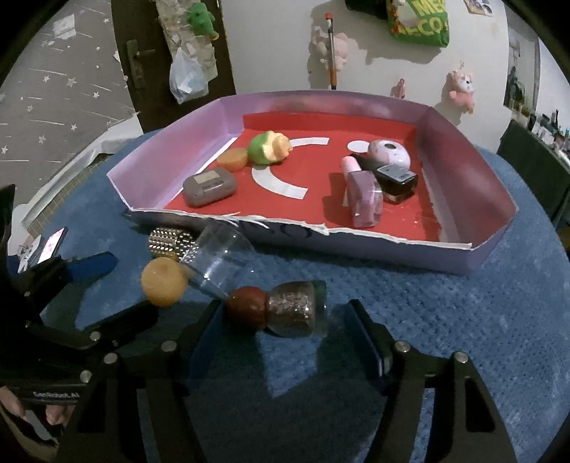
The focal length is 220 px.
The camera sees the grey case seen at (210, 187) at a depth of 18.3 cm.
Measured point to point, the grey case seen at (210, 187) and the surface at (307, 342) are 14.9 cm apart.
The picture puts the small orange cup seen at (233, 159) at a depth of 22.6 cm.
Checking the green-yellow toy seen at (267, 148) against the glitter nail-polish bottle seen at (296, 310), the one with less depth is the glitter nail-polish bottle.
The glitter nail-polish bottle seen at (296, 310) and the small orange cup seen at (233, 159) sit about 19.0 cm from each other.
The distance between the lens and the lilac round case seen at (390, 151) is 19.1 cm.
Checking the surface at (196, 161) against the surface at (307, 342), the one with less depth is the surface at (307, 342).
